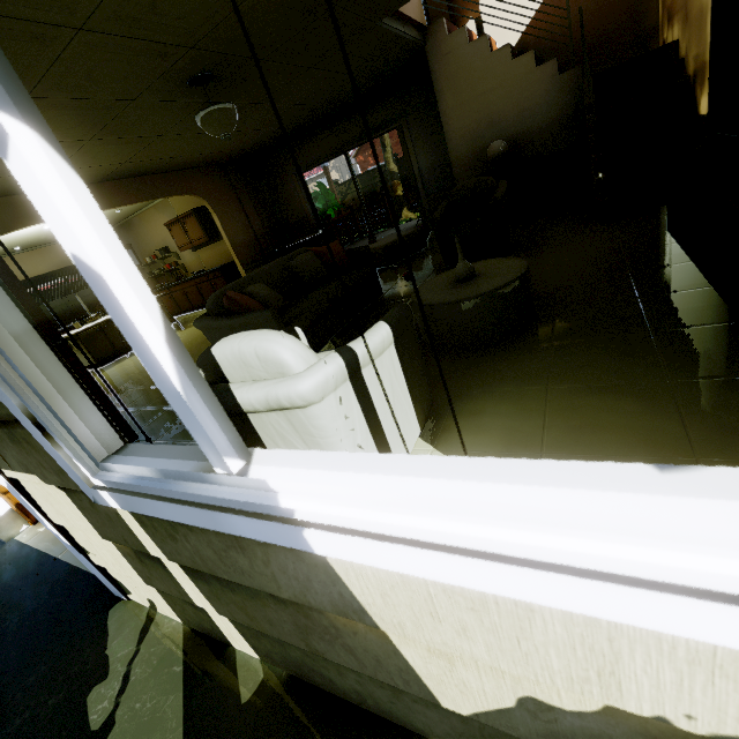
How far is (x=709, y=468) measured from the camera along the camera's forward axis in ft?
1.23

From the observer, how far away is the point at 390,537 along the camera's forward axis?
0.52 metres

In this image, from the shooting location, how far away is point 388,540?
51 centimetres

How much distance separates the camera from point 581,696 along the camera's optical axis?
0.54m

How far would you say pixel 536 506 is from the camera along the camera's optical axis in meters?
0.41

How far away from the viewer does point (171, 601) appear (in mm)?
1361

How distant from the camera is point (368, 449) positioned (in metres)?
1.44

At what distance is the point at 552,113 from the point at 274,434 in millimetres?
6523

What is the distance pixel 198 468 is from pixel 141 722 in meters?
1.09

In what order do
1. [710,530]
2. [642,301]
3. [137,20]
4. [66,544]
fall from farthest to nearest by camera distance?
[137,20], [642,301], [66,544], [710,530]

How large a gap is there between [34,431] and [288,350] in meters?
0.69

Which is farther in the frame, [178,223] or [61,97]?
[178,223]

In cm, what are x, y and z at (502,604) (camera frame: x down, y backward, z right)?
(31, -49, 18)

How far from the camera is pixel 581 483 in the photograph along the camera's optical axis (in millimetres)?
412

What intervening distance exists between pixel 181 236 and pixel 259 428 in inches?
377

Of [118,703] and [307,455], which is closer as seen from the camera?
[307,455]

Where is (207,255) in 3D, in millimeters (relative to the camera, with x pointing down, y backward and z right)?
(-2992, -9719, -4267)

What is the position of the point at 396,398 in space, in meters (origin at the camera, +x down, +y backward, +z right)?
(0.13, -1.64, 0.12)

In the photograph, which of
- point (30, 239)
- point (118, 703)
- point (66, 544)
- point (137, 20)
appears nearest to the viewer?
point (118, 703)

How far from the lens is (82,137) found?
4.21 metres

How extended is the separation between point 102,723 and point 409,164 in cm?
849

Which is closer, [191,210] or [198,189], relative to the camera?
[198,189]

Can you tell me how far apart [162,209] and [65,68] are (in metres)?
7.46
